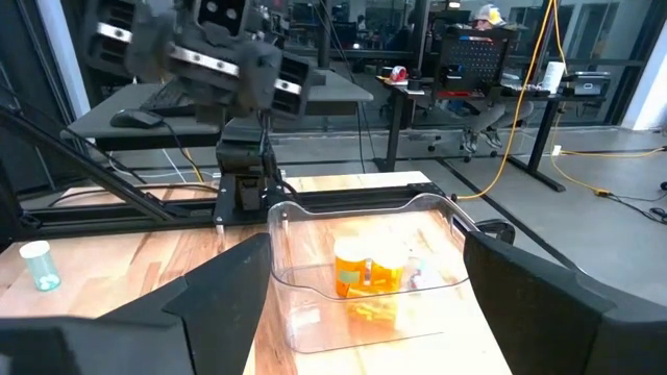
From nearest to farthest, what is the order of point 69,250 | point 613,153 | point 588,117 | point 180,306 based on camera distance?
point 180,306
point 69,250
point 613,153
point 588,117

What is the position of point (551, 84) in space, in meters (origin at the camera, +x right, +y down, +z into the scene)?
(1.524, -0.738, 2.420)

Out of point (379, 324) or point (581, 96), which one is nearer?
point (379, 324)

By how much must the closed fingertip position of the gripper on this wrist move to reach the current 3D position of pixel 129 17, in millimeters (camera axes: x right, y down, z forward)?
(-180, -155, 159)

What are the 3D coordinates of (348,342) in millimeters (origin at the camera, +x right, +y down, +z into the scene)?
(9, 172, 372)

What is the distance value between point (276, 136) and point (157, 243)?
292.3 centimetres

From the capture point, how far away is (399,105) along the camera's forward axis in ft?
8.052

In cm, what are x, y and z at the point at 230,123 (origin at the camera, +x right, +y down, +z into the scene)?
(-17.7, -10.3, 54.3)

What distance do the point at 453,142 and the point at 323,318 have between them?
325.4cm

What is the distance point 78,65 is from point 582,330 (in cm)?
352.0

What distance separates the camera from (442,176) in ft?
9.130

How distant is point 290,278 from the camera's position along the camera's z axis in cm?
46.1

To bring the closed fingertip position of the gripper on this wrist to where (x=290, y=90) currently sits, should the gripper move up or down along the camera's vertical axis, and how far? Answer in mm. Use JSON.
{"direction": "up", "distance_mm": 116}

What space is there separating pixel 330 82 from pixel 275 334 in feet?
2.754

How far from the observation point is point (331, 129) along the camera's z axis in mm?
3514

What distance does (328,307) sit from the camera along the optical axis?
390mm

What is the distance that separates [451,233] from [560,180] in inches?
111.10

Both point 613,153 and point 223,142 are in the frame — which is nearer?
point 223,142

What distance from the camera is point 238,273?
0.079 metres

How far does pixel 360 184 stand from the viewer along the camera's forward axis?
0.716 meters

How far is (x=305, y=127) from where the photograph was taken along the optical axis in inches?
135.93

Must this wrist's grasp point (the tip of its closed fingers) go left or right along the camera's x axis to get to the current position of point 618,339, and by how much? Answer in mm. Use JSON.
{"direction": "right", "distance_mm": 34}

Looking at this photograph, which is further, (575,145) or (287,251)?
(575,145)

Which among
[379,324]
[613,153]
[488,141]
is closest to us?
[379,324]

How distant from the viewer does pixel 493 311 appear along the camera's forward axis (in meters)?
0.089

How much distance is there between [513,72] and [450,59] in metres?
1.028

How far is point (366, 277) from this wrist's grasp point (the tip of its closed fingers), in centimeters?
31.1
